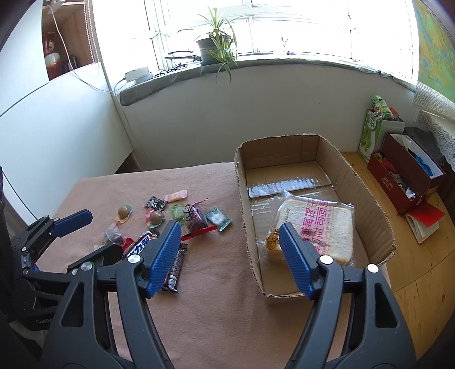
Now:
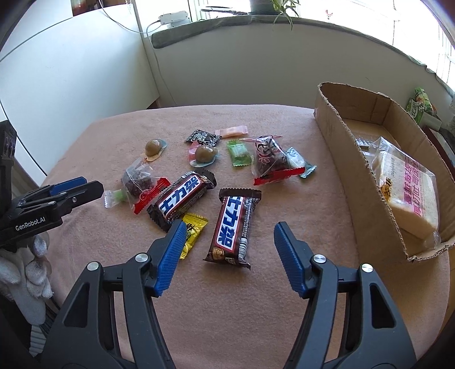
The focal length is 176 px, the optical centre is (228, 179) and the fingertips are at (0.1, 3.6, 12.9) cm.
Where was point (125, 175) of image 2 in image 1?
[105, 235]
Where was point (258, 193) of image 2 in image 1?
[185, 245]
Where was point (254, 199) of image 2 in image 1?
[182, 250]
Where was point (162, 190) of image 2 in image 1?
[128, 246]
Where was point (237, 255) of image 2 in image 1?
[167, 285]
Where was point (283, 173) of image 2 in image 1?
[201, 231]
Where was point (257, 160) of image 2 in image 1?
[185, 222]
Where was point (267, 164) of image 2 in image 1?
[189, 226]
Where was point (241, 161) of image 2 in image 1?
[179, 221]
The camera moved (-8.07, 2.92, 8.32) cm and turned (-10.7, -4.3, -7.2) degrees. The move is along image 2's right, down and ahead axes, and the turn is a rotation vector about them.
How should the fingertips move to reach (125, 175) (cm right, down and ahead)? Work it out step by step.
Match in image 1: (105, 235)
Lens distortion: too large to triangulate
Depth by eye: about 18.3 cm
Right of the camera: about -12.2 cm
Down from the camera: about -0.4 cm
Offset = (right, down, depth) - fingertips = (-12.2, -0.4, 18.3) - (0.1, 3.6, 12.9) = (-12.3, -4.0, 5.4) cm
Is that point where the fingertips would close? no
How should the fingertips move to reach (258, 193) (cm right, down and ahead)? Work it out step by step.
Match in image 1: (185, 245)
Lens distortion: too large to triangulate
Depth by eye: about 16.7 cm
Right of the camera = (x - centre x) * depth / focal length = (258 - 228) * 16.7 / 176 = 2.8 cm
Down from the camera = (y - centre y) * depth / focal length = (193 - 179) * 16.7 / 176 = 1.3 cm
Offset = (right, down, depth) - fingertips = (2.8, 1.3, 16.7) - (0.1, 3.6, 12.9) = (2.7, -2.3, 3.8) cm
Is that point where the fingertips would close? no
